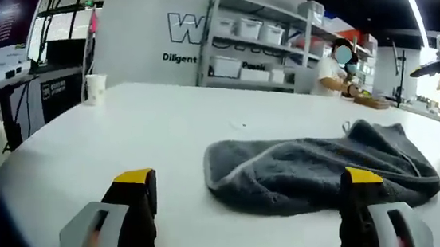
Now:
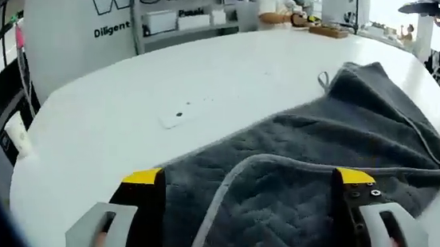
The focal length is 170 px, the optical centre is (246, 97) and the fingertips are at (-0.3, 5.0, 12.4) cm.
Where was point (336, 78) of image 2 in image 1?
[354, 125]
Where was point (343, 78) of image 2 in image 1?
[360, 125]
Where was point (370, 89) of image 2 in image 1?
[378, 134]
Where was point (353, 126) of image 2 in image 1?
[359, 151]
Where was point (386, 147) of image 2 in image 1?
[383, 166]
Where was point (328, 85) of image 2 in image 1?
[348, 130]
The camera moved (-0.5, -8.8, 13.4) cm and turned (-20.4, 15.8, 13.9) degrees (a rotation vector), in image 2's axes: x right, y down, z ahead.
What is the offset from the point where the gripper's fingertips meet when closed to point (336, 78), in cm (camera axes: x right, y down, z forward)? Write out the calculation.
Match in image 1: (354, 125)
Lens distortion: too large to triangulate
Depth by eye: about 28.1 cm
Right of the camera: about 16.7 cm
Down from the camera: about -3.5 cm
From the fingertips = (right, down, depth) - fingertips = (16.7, -3.5, 28.1) - (-0.3, 5.0, 12.4) = (17.0, -8.5, 15.7) cm
Between the fingers? no
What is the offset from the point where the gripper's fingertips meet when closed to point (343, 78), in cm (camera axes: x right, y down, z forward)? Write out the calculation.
Match in image 1: (360, 125)
Lens distortion: too large to triangulate
Depth by eye: about 27.1 cm
Right of the camera: about 17.8 cm
Down from the camera: about -3.4 cm
From the fingertips = (right, down, depth) - fingertips = (17.8, -3.4, 27.1) - (-0.3, 5.0, 12.4) = (18.1, -8.4, 14.7) cm
Between the fingers? no
